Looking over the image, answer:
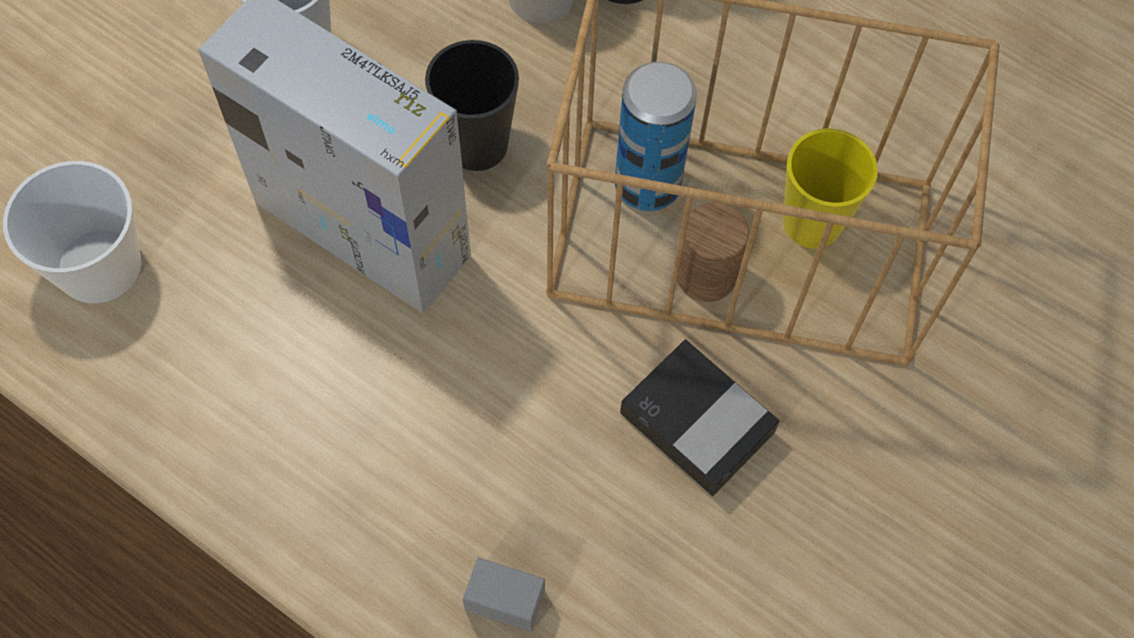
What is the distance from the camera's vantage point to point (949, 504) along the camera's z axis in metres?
1.019

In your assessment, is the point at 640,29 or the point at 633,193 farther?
the point at 640,29

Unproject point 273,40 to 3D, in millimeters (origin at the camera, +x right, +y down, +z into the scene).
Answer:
(-193, -183, 931)

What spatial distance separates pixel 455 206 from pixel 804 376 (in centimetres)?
29.0

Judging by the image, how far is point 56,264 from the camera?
1.079 metres

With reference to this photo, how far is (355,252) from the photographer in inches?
41.66

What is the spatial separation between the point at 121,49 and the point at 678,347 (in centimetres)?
53.0

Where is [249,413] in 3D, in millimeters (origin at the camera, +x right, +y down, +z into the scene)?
(-233, 69, 1040)

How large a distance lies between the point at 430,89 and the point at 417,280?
145mm

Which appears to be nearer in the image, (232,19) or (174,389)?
(232,19)

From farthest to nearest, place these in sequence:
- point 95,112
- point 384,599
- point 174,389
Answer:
point 95,112 → point 174,389 → point 384,599

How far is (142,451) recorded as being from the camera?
1.026 meters

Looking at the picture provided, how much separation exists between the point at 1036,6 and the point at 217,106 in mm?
691

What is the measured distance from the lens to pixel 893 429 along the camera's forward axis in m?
1.042

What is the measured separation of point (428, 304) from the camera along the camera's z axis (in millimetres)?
1072

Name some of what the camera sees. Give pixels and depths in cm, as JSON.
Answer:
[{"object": "box", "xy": [699, 417], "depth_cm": 101.5}, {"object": "can", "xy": [654, 131], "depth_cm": 100.6}]

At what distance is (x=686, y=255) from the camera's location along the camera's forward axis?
1039mm

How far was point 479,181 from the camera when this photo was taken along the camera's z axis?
1.125m
